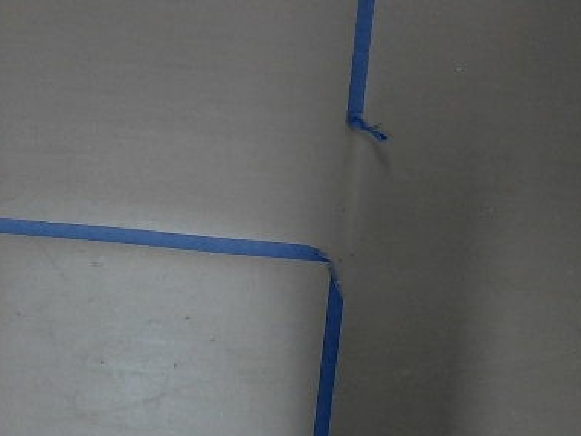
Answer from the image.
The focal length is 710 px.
Relative to the camera, the surface at [444, 58] sits at a depth of 0.448 metres.
From the lens, the surface at [211, 328] is about 0.463 metres away.
In this image, the depth of the surface at [404, 157] is roughly 0.453 metres.
The distance between the lens and the surface at [378, 130] is 0.451 metres.
The distance between the lens and the surface at [519, 298] is 0.460 metres.
From the surface at [505, 327] to the surface at [404, 157] it is 0.129 metres.
The vector from the surface at [519, 298] to the surface at [102, 377] has a length of 0.280 metres.
A string stretched from the surface at [378, 130] to the surface at [211, 328] would measure 0.169 metres.
